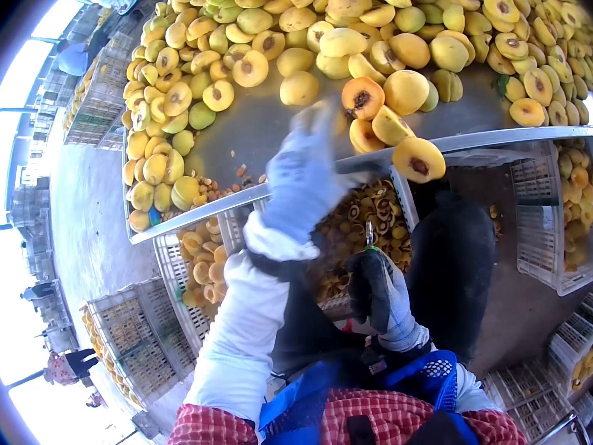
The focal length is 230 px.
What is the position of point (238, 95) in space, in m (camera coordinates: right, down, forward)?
(-0.131, -0.275, 0.427)

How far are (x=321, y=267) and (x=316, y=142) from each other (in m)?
0.445

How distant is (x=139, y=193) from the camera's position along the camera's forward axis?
42.9cm

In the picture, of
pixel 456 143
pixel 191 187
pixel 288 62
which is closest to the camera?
pixel 456 143

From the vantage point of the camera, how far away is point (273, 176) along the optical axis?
0.839 feet

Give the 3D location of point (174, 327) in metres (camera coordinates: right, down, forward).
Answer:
(-0.608, 0.498, 0.910)

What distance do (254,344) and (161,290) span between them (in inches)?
36.77

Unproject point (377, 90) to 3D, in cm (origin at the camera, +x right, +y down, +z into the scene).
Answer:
(11.4, -19.8, 28.0)

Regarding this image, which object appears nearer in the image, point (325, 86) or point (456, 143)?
point (456, 143)

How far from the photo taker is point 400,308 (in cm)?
24.1

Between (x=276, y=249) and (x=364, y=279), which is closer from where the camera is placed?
(x=276, y=249)

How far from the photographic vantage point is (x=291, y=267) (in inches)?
24.69

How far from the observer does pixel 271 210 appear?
0.827 ft

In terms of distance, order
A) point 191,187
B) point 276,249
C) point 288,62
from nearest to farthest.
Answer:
point 276,249 → point 288,62 → point 191,187

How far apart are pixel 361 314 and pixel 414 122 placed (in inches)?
12.27

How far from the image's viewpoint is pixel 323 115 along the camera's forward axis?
237 millimetres

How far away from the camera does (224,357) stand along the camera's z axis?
0.232 metres

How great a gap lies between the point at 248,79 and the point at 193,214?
0.285m

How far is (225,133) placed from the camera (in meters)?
0.435

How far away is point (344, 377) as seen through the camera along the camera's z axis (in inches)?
11.25

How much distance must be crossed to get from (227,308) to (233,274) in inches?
1.80

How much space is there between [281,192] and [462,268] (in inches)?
9.80
